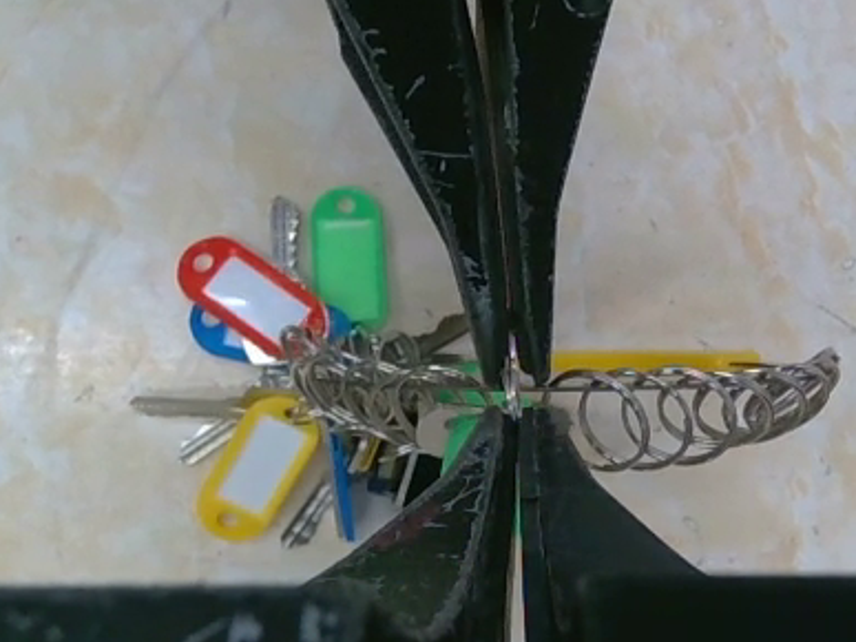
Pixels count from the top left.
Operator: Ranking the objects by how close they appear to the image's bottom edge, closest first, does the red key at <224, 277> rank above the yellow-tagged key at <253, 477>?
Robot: No
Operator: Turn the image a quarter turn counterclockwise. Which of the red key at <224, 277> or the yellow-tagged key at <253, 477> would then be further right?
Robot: The yellow-tagged key
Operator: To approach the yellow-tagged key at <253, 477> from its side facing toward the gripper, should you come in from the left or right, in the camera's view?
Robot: Right
